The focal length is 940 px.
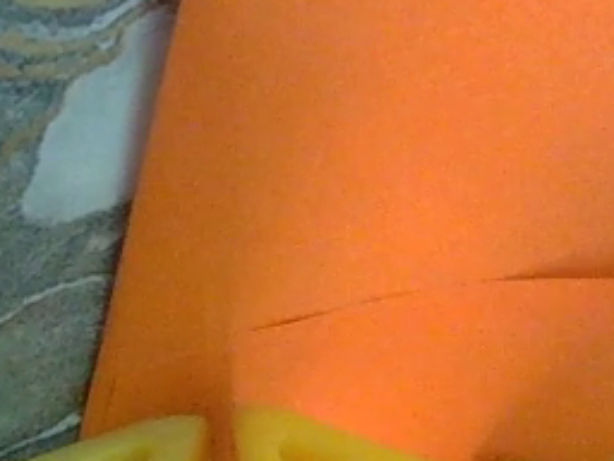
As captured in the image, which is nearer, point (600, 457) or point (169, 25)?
point (169, 25)

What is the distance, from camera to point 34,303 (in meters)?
0.073

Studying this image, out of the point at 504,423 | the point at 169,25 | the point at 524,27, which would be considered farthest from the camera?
the point at 504,423

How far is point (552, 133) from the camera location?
108 millimetres

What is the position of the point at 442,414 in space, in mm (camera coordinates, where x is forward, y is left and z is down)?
(118, -16, 21)

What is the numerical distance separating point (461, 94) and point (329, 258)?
2.1 centimetres

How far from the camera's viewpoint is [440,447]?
0.121 m

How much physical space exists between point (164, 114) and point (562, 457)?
0.083 meters

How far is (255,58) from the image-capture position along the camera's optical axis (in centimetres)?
7.5

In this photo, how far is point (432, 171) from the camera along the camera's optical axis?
0.317 ft

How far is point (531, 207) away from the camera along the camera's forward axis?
0.111m

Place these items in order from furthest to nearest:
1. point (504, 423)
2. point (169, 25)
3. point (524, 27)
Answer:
point (504, 423), point (524, 27), point (169, 25)

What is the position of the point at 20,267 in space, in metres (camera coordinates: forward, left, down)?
(0.070, 0.022, 0.003)

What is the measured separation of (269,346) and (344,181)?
1.8 centimetres

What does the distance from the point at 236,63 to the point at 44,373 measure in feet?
0.097

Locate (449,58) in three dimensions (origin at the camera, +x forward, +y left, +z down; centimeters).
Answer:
(9.1, -1.3, -1.6)

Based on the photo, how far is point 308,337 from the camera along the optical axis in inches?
3.78

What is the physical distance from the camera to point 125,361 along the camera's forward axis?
3.21 inches

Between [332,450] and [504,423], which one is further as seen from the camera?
[504,423]

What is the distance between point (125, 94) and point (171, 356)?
26mm

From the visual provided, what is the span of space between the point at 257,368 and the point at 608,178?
0.177 ft

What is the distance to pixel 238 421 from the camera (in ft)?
0.285

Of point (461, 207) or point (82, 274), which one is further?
point (461, 207)
